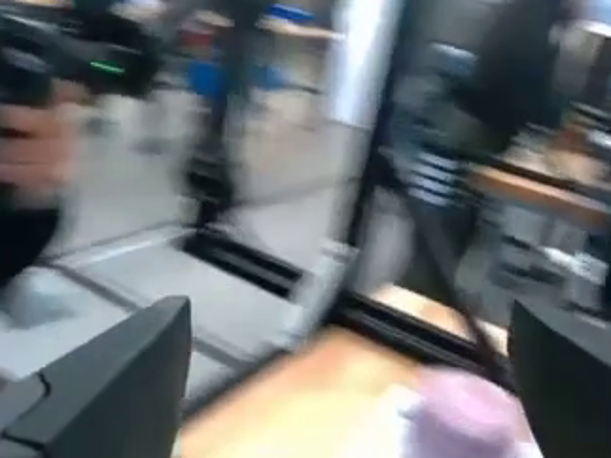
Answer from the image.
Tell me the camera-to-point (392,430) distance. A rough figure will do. 0.4 metres
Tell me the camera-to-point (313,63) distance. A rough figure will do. 5.3 metres
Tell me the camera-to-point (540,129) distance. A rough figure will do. 2.0 metres
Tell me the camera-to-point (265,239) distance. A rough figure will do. 3.1 metres
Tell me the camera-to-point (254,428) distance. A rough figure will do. 0.6 metres
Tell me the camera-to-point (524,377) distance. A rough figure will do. 0.1 metres
